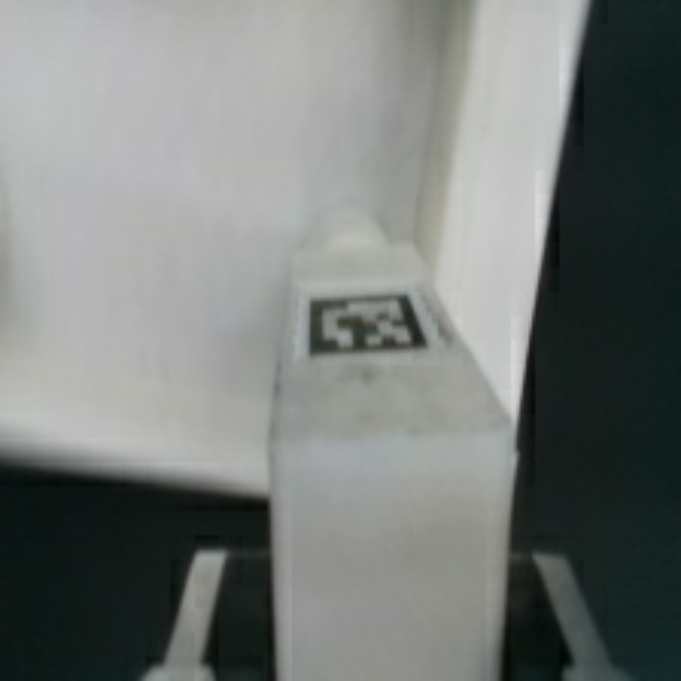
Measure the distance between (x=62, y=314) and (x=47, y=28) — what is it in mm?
44

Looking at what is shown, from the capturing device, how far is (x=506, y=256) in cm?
12.4

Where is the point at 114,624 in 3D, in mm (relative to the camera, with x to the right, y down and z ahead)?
(-76, 54, 159)

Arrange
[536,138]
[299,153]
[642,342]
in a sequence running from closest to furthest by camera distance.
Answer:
[536,138]
[299,153]
[642,342]

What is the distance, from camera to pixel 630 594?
179 millimetres

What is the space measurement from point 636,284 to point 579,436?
0.034m

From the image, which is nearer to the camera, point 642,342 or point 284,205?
point 284,205

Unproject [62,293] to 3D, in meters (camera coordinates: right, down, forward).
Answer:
(-0.082, -0.007, 0.140)

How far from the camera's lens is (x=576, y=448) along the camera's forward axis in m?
0.168

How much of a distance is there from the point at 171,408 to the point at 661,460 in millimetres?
167

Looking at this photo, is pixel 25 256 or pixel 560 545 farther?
pixel 560 545

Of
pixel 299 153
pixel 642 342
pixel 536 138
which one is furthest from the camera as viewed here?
pixel 642 342

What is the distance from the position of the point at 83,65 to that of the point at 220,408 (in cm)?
6.5

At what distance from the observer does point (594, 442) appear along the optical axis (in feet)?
0.551

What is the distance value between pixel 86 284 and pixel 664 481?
0.197 meters

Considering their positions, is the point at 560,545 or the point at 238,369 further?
the point at 560,545

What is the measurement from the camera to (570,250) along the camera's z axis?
0.157 meters

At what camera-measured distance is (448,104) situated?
4.97 inches

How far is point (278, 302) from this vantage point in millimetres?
146

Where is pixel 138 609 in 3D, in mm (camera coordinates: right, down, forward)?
(-68, 51, 159)

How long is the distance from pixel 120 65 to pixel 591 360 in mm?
156

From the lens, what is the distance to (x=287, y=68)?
0.137 meters

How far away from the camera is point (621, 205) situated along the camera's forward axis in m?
0.157
